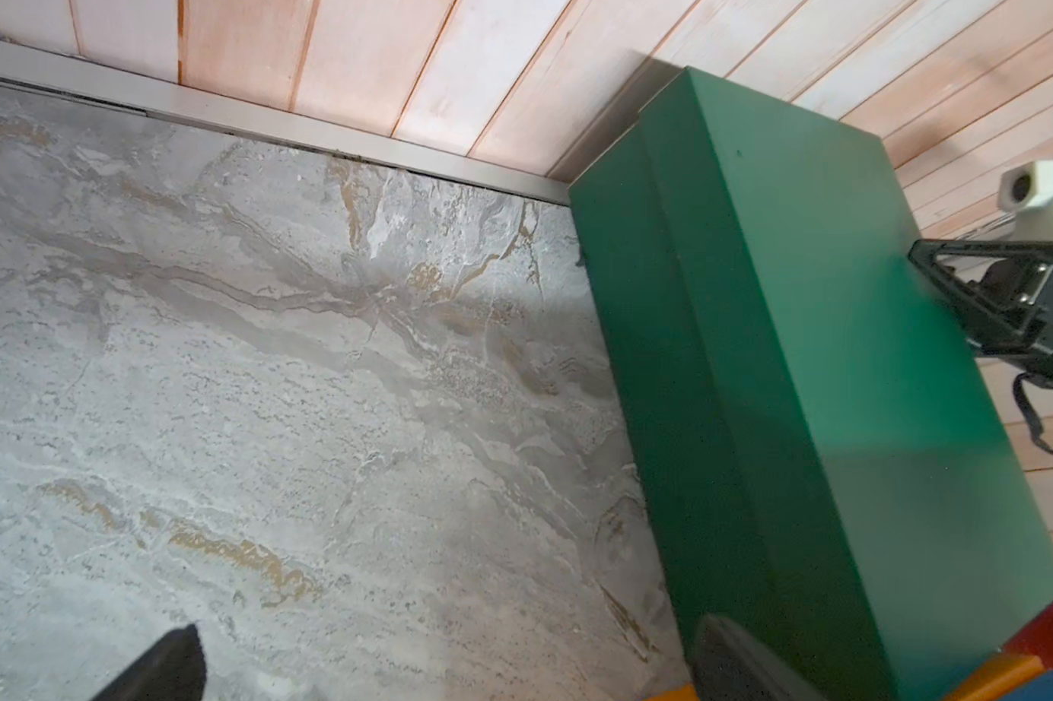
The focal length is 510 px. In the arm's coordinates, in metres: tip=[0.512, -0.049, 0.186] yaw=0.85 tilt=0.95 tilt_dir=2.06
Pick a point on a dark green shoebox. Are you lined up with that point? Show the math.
Dark green shoebox: at (839, 403)
Where the gripper would land if lowered straight down: (289, 609)
Error right in the picture ≈ 0.255 m
Error up in the picture ≈ 0.091 m
Picture right, in the arm's axes = (cos(yaw), sin(yaw)) = (cos(0.85), sin(0.85)) = (0.660, 0.751)
Picture up, in the arm's axes = (-sin(yaw), cos(yaw)) = (-0.751, 0.660)
Move = error right × picture right + error up × picture up = 0.255 × (0.660, 0.751) + 0.091 × (-0.751, 0.660) = (0.100, 0.252) m
New position = tip + move = (0.512, -0.049) + (0.100, 0.252) = (0.612, 0.203) m
Distance to move = √(0.100² + 0.252²) = 0.271 m
Lined up (within 0.02 m)? 0.271 ≥ 0.02, so no
